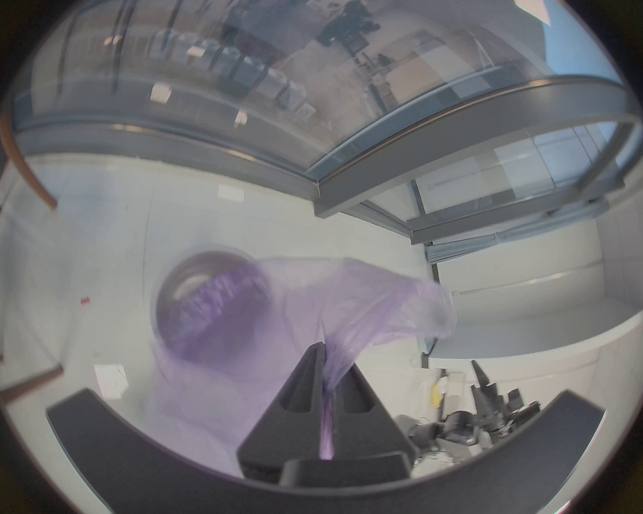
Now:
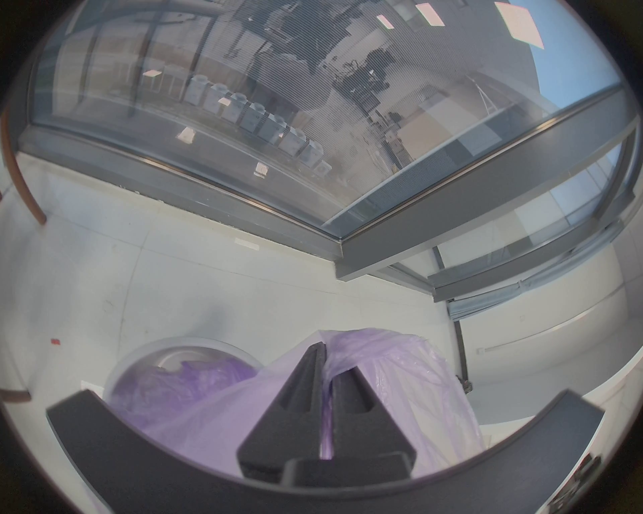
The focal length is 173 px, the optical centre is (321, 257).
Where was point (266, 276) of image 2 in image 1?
[255, 215]
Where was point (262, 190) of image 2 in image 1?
[245, 142]
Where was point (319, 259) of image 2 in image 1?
[300, 200]
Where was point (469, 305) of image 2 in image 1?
[446, 249]
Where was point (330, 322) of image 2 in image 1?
[312, 253]
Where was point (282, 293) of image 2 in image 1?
[269, 229]
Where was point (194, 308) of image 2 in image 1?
[200, 244]
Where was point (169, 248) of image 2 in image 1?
[173, 200]
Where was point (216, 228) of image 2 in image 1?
[209, 179]
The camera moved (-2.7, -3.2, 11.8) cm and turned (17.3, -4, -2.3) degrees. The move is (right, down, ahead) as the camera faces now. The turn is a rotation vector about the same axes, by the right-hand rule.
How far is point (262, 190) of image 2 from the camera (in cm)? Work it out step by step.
Same point in image 1: (245, 142)
Lens distortion: too large to triangulate
Depth by eye ≈ 48.4 cm
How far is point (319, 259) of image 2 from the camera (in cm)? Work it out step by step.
Same point in image 1: (300, 200)
Lens distortion: small
With the camera's turn undone = (300, 200) rotated by (-17.3, 4, 2.3) degrees = (314, 254)
Shift in x = 314 - 319 = -5 px, too small to triangulate
Depth by eye ≈ 67.6 cm
